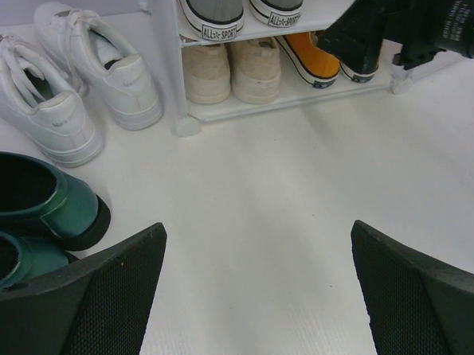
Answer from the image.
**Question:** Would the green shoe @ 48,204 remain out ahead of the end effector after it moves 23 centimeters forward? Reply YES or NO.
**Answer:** NO

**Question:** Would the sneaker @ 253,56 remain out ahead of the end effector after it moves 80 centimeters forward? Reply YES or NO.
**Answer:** NO

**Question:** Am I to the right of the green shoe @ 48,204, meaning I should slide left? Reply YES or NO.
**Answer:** YES

